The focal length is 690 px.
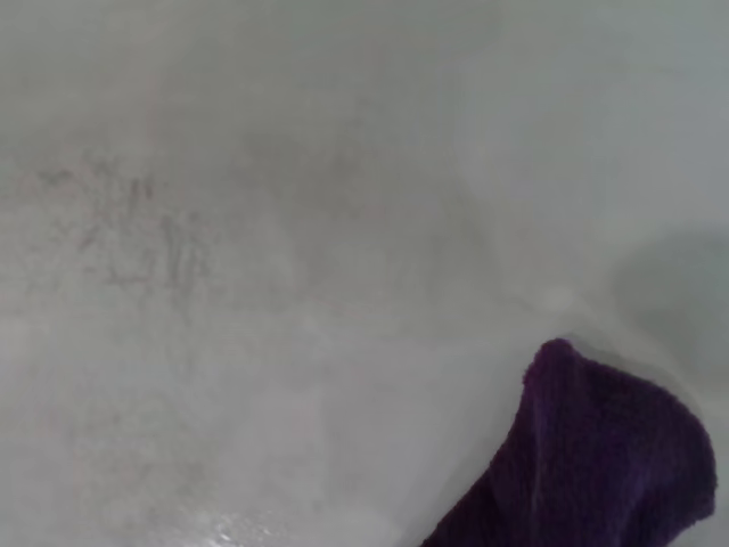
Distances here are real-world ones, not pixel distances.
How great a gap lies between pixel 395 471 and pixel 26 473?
0.394ft

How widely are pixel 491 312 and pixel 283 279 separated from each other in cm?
7.0

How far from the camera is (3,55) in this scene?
24.9 cm

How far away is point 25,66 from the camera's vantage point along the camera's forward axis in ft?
0.817

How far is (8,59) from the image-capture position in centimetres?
24.9

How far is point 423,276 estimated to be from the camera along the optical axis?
0.230 metres

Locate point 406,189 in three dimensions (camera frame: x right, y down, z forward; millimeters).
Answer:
(12, -29, 236)

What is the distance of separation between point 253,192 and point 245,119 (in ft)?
0.090

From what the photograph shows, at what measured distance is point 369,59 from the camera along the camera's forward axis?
247 mm

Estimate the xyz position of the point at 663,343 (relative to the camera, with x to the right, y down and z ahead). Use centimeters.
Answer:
(9.5, 2.2, 22.6)

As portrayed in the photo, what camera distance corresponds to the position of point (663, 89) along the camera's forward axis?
0.243 metres

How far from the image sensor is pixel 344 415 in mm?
225

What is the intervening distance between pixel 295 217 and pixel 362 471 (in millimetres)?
87

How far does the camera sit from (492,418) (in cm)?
22.4

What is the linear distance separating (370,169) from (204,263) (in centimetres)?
6.5

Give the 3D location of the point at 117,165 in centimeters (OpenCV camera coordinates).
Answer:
(-8.8, -3.8, 24.2)

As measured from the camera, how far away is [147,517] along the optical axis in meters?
0.223

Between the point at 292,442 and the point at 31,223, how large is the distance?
0.384 ft
